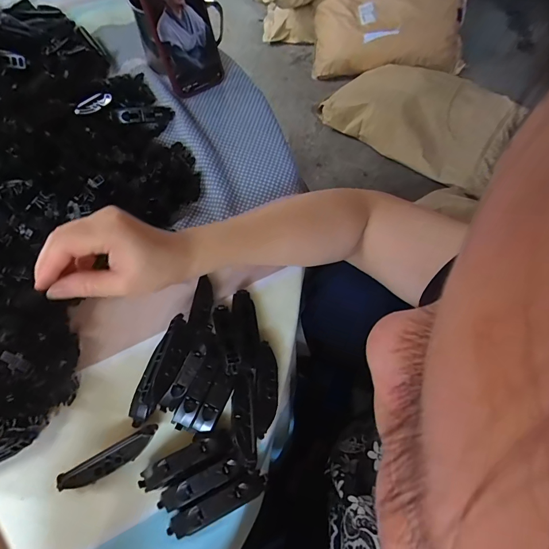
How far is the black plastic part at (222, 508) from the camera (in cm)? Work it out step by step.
Edges: (167, 533), (265, 479)
Real size ≈ 8.7 cm
Size in pixels = √((265 − 167)² + (533 − 479)²) = 112 px
Focal length ≈ 380 px
Depth = focal length × real size ÷ size in pixels = 380 × 8.7 ÷ 112 = 29.5 cm
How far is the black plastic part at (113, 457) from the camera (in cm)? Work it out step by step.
Edges: (56, 487), (157, 428)
Real size ≈ 9.4 cm
Size in pixels = √((157 − 56)² + (487 − 428)²) = 117 px
Depth = focal length × real size ÷ size in pixels = 380 × 9.4 ÷ 117 = 30.5 cm
